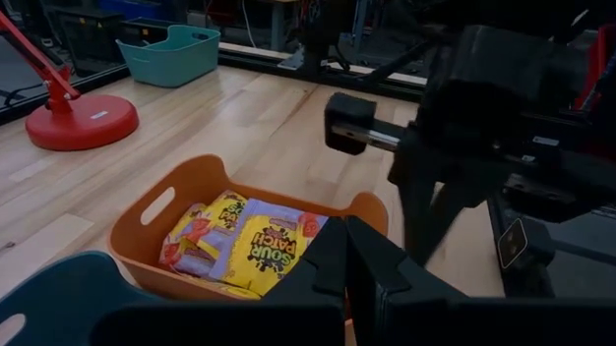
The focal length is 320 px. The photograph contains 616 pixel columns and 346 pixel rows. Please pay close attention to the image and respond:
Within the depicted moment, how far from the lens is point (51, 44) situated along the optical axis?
3.177 m

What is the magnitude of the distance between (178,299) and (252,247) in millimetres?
70

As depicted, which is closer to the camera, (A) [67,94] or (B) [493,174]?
(B) [493,174]

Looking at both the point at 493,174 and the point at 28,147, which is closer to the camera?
the point at 493,174

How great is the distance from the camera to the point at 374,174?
0.467 m

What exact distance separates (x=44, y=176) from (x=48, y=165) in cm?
2.6

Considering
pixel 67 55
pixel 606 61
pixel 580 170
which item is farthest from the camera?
pixel 67 55

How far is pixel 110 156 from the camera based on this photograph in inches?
17.71

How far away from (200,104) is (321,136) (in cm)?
24.7

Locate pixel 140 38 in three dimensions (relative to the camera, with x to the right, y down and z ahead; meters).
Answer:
(-1.263, -1.011, 2.392)

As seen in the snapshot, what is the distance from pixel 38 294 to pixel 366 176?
372 mm

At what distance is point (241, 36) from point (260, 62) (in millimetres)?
3035

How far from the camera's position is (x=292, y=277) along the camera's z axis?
2.54 inches

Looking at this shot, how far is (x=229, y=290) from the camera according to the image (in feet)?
0.822

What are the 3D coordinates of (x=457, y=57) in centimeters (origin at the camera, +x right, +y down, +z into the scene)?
(8.2, -6.3, 17.4)

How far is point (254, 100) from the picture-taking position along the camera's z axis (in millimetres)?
642

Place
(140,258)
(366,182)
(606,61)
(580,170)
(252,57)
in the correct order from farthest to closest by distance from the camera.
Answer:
(606,61) → (252,57) → (366,182) → (140,258) → (580,170)

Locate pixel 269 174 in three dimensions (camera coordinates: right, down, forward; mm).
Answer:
(-54, 2, 447)

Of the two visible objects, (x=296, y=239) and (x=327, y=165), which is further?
(x=327, y=165)

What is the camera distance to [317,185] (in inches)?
17.09

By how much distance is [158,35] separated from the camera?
7.687 feet

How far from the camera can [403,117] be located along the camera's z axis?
63.5 cm

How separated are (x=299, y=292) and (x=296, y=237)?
23.2 centimetres
